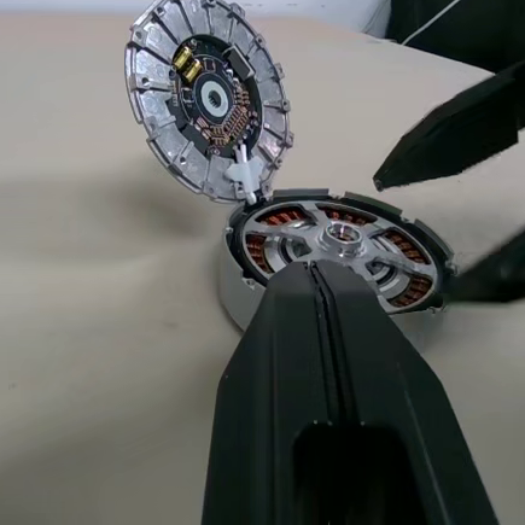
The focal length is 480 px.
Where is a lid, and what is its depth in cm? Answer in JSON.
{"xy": [211, 105], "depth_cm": 20.2}
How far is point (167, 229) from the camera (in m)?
0.23
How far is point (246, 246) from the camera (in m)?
0.18
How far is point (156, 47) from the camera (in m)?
0.18
